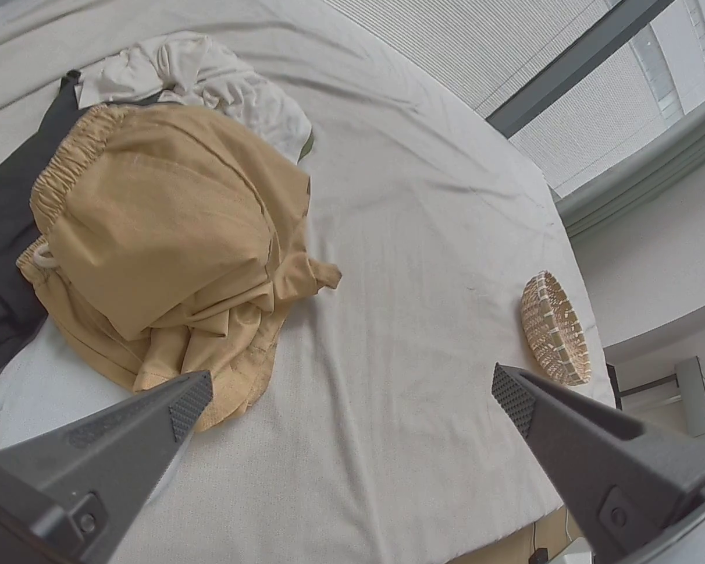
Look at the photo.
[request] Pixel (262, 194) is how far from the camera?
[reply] 244 mm.
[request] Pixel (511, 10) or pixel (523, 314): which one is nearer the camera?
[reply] Pixel (523, 314).
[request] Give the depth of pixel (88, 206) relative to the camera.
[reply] 143 mm.
